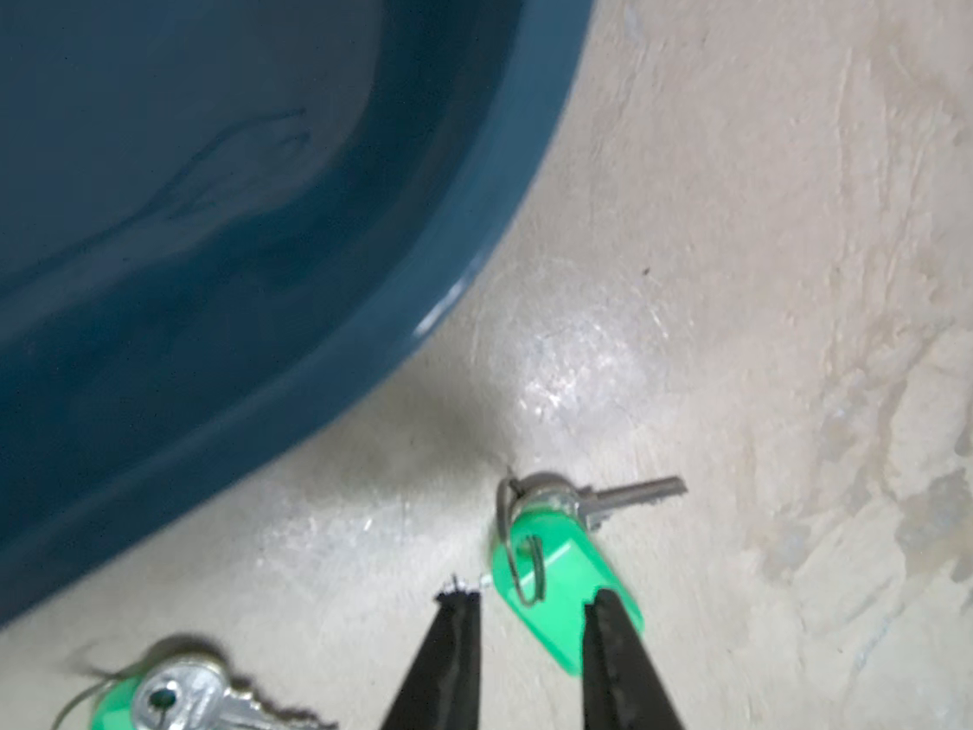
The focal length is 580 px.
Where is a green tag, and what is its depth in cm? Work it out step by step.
Pixel: (576, 571)
Endpoints: (518, 616), (602, 557)
Apparent span = sqrt((602 - 518)^2 + (616 - 557)^2) = 103 px
Actual span ≈ 2.1 cm
Distance from the camera = focal length * actual span / apparent span = 580 * 2.1 / 103 = 11.8 cm
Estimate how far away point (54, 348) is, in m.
0.091
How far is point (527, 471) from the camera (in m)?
0.118
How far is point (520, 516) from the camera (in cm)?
11.7
